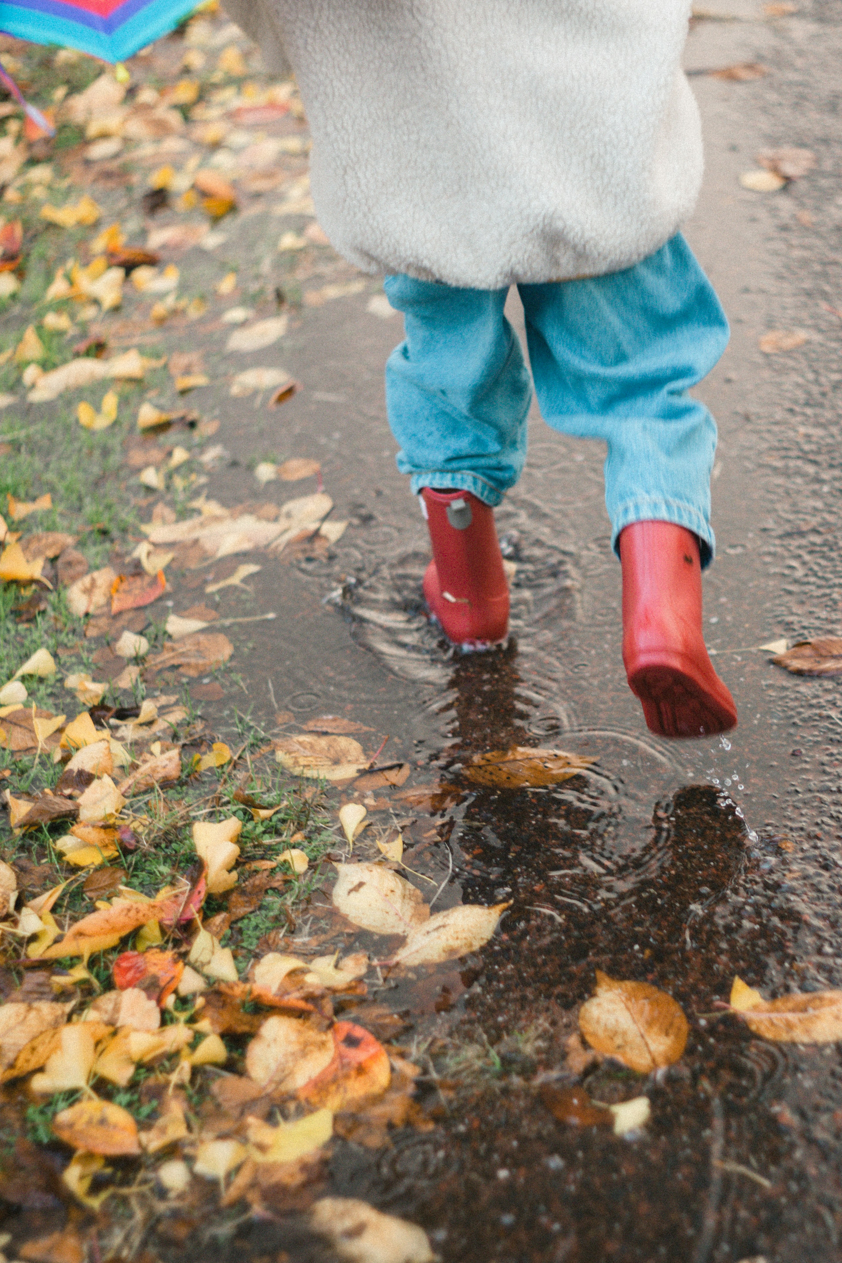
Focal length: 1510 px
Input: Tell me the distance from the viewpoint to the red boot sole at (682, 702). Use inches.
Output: 40.4 in
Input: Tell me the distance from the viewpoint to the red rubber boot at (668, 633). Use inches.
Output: 39.6 in
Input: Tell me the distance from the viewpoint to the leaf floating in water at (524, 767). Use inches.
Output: 45.0 in
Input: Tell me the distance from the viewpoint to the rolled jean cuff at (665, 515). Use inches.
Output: 41.0 in
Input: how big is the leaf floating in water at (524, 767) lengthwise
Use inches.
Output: 3.9 in
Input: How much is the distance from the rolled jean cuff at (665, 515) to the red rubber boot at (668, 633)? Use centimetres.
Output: 8.9 cm
